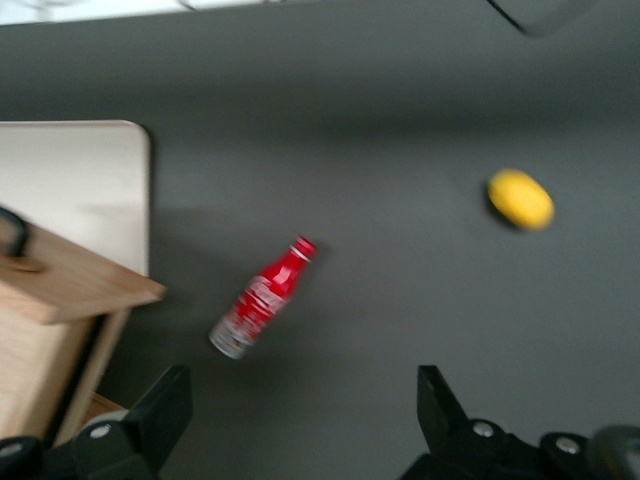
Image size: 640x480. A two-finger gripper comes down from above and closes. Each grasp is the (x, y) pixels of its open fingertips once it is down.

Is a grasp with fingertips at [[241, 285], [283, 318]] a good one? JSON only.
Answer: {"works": true}

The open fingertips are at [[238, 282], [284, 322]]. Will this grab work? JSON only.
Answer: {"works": true}

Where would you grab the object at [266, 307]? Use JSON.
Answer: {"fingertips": [[246, 280], [285, 314]]}

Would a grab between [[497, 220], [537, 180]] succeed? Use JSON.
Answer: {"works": true}

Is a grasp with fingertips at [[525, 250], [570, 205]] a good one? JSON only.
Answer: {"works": false, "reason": "misses"}

